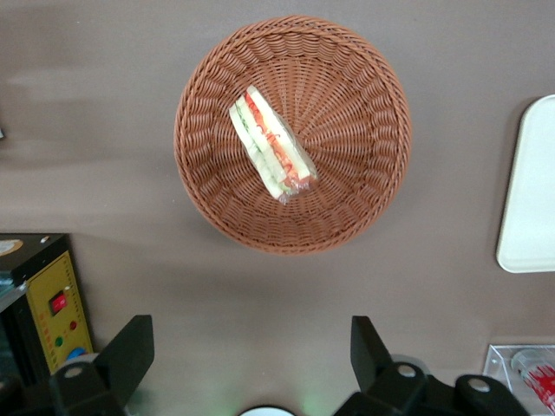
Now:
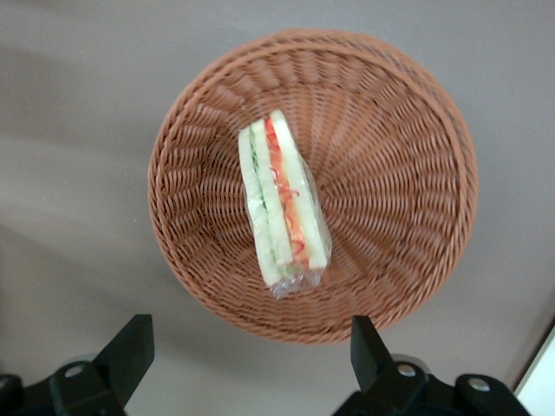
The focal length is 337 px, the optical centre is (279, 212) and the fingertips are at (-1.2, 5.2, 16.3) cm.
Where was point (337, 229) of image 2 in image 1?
[320, 160]
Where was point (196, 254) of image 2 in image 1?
[224, 208]
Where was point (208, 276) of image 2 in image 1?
[237, 221]
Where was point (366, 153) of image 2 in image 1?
[322, 98]
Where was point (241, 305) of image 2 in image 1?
[267, 236]
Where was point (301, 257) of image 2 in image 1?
[292, 173]
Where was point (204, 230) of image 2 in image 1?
[225, 191]
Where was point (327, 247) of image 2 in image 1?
[310, 166]
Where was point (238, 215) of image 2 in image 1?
[246, 172]
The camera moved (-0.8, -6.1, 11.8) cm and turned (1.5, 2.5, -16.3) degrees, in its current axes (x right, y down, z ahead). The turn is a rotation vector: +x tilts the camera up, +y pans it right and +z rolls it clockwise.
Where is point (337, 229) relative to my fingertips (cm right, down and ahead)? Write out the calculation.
Same point in image 1: (320, 160)
Lens distortion: small
With the camera's turn undone = (320, 160) rotated by (-1.5, -2.5, 16.3) degrees = (317, 181)
Parallax in y = 181 - 229 = -48 px
Pixels from centre = 181 - 212 = -31 px
Depth = (focal length × move down - pixels from centre × move ahead) / parallax = (337 × (-6.1) - (-31) × 11.8) / (-48) = (-2055.7 - (-365.8)) / (-48) = -1689.9 / (-48) = 35.2 cm
Right of the camera = (x - centre x) × depth / focal length = (337 - 279) × 35.2 / 337 = 6.1 cm
Down from the camera = (y - centre y) × depth / focal length = (229 - 212) × 35.2 / 337 = 1.8 cm
Offset = (right, down, depth) - fingertips = (6.1, 1.8, 35.2) - (-1.2, 5.2, 16.3) = (7.3, -3.4, 18.9) cm
Would closing now pinch that exact spot? no
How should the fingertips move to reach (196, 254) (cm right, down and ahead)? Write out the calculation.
Same point in image 1: (224, 208)
Lens distortion: small
With the camera's turn undone = (224, 208) rotated by (-1.5, -2.5, 16.3) degrees = (211, 199)
Parallax in y = 199 - 254 = -55 px
Pixels from centre = 199 - 212 = -13 px
Depth = (focal length × move down - pixels from centre × move ahead) / parallax = (337 × (-6.1) - (-13) × 11.8) / (-55) = (-2055.7 - (-153.4)) / (-55) = -1902.3 / (-55) = 34.6 cm
Right of the camera = (x - centre x) × depth / focal length = (196 - 279) × 34.6 / 337 = -8.5 cm
Down from the camera = (y - centre y) × depth / focal length = (254 - 212) × 34.6 / 337 = 4.3 cm
Offset = (right, down, depth) - fingertips = (-8.5, 4.3, 34.6) - (-1.2, 5.2, 16.3) = (-7.3, -0.9, 18.3) cm
Would closing now pinch that exact spot? no
